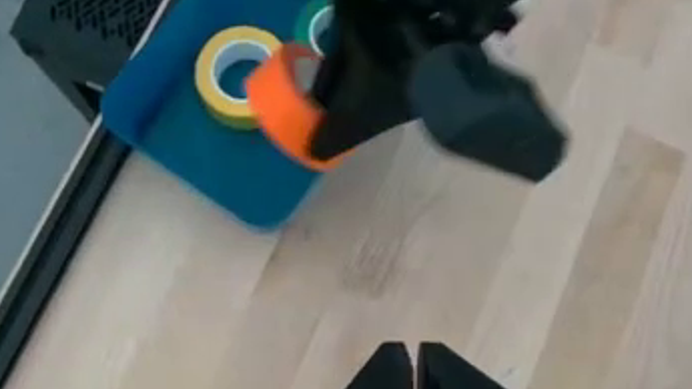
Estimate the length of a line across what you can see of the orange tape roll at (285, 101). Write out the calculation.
Physical size ≈ 5.5 cm
Edges: (275, 48), (301, 164)
Size in pixels = √((301 − 275)² + (164 − 48)²) = 119 px
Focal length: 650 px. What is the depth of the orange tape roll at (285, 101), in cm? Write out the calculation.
Distance from the camera = focal length × physical size / size in pixels = 650 × 5.5 / 119 = 30.0 cm
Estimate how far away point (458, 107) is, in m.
0.20
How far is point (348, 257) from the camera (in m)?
0.43
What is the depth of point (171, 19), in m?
0.39
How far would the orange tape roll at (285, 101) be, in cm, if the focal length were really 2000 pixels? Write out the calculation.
Distance from the camera = focal length × physical size / size in pixels = 2000 × 5.5 / 119 = 92.4 cm
